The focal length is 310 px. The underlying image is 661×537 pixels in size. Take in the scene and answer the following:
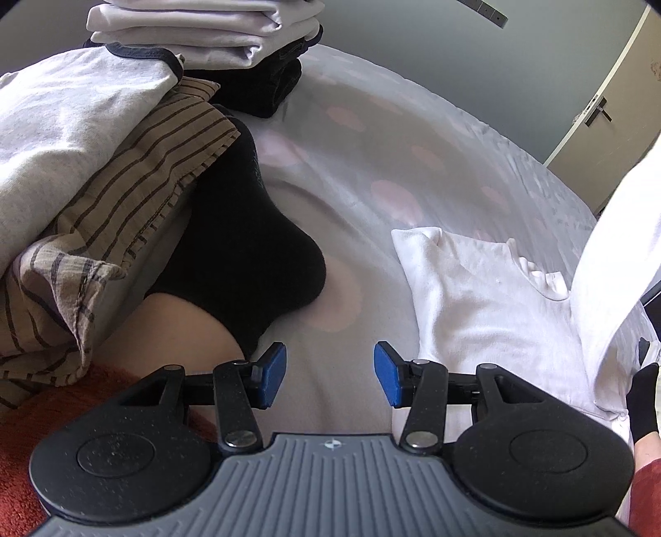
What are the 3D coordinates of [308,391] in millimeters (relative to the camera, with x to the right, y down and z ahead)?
(-17, 77, 195)

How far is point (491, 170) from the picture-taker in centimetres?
61.1

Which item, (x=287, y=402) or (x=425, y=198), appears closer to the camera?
(x=287, y=402)

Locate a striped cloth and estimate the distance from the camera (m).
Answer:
(124, 174), 0.135 m

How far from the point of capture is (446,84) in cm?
150.4

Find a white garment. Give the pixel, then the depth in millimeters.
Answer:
(488,302), 308 millimeters

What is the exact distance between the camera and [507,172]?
676 millimetres

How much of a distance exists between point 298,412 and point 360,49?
1.886 m

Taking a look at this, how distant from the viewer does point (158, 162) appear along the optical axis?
157mm

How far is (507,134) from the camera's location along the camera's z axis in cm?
162.5

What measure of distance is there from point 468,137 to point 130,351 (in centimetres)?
85.5

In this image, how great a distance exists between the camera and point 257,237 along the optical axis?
0.682 feet

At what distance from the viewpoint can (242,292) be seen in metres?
0.187

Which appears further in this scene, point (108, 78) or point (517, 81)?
point (517, 81)

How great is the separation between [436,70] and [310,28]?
4.951 feet

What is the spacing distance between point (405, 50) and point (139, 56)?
178.7 centimetres

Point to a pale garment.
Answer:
[70,108]

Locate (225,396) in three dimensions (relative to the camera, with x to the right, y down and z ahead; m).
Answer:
(-0.030, 0.033, 0.077)

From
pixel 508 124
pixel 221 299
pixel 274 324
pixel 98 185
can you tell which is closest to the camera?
pixel 98 185

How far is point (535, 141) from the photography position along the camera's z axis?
1.596 m
